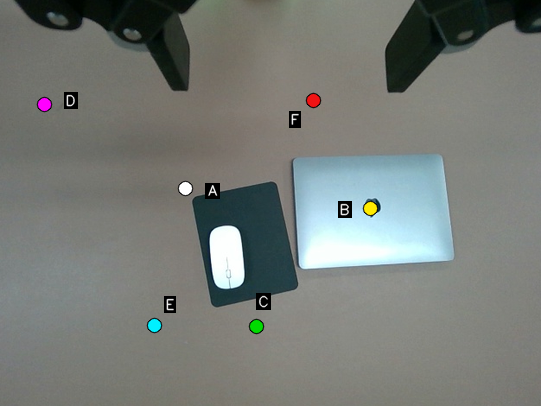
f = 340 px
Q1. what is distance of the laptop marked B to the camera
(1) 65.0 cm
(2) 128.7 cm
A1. 1

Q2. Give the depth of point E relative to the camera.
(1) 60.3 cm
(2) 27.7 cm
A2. 1

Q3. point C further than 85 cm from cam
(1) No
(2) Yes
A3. 1

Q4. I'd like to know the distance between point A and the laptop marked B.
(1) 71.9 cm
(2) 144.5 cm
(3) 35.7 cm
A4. 3

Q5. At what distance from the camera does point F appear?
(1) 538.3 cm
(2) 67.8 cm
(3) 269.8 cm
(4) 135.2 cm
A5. 2

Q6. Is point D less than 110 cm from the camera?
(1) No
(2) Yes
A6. 2

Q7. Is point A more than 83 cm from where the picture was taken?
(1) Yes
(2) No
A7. 2

